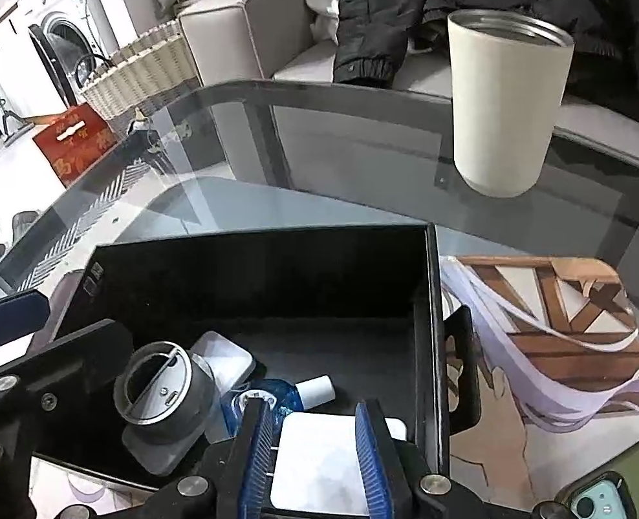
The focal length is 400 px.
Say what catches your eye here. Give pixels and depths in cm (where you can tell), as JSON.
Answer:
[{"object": "grey round cup lid", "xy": [162, 393], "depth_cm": 17.9}, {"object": "printed mat", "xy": [553, 332], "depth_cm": 19.8}, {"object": "white cap", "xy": [316, 391], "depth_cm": 18.2}, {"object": "cream tumbler", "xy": [504, 103], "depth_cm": 21.8}, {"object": "black open box", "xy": [268, 267], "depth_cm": 19.3}, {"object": "phone", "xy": [630, 503]}]

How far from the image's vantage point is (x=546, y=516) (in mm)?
58

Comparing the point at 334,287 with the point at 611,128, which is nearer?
the point at 334,287

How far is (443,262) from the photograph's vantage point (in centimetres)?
24.3

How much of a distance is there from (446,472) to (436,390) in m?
0.03

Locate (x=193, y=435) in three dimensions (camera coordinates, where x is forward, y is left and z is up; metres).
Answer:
(0.181, 0.065, -0.089)

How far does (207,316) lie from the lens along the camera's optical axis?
232 mm

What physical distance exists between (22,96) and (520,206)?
2850mm

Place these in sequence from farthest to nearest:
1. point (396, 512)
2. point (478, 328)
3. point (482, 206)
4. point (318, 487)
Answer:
1. point (482, 206)
2. point (478, 328)
3. point (318, 487)
4. point (396, 512)

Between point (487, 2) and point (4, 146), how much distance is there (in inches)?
117.08

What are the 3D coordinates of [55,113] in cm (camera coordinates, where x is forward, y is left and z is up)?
(191.4, 157.5, 95.4)

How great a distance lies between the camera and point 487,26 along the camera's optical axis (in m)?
0.22

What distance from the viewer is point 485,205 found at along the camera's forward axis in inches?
11.00

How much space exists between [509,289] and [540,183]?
12.6cm

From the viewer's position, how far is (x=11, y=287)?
0.33 m

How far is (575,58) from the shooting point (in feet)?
1.59

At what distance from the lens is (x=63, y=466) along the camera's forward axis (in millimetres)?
115

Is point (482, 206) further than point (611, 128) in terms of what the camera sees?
No
